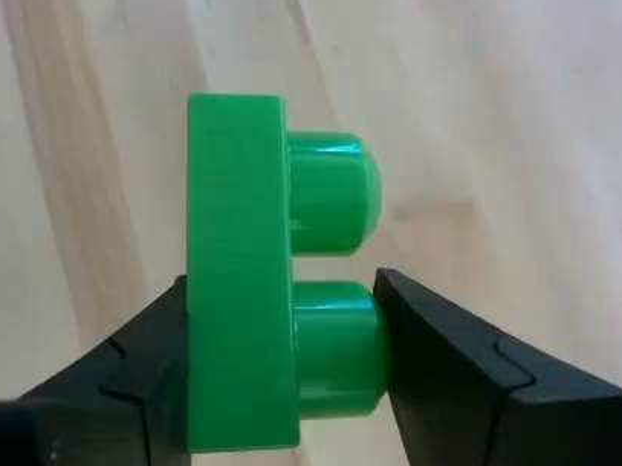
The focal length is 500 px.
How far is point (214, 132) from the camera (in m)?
0.091
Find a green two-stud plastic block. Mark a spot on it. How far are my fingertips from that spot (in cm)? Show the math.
Where the fingertips would meet: pixel (298, 300), depth: about 10.9 cm
Green two-stud plastic block: pixel (288, 346), depth: about 8.3 cm
Forward = object depth - fingertip depth = 8.3 - 10.9 = -2.6 cm
Right of the fingertips: about -0.4 cm
Down from the fingertips: about 0.3 cm
Straight-line distance = sqrt(forward^2 + right^2 + down^2) = sqrt((-2.6)^2 + (-0.4)^2 + 0.3^2) = 2.6 cm
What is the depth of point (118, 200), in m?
0.199
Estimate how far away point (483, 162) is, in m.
0.192
